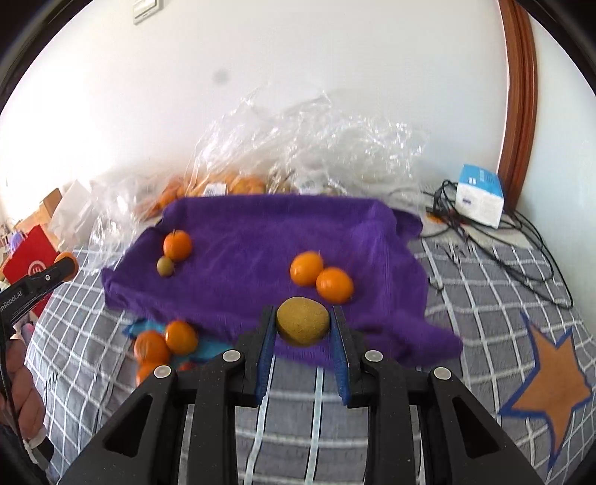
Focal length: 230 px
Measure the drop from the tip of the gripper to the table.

I'd estimate 7.2 cm.

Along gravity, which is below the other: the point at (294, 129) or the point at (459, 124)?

The point at (294, 129) is lower.

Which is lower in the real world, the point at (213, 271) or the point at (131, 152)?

It's the point at (213, 271).

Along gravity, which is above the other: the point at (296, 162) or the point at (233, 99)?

The point at (233, 99) is higher.

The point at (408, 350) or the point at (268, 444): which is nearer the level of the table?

It's the point at (268, 444).

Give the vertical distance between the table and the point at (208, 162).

It's 6.4 cm up.

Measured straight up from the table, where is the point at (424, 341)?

It's 3.9 cm up.

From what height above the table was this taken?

It's 18.7 cm up.

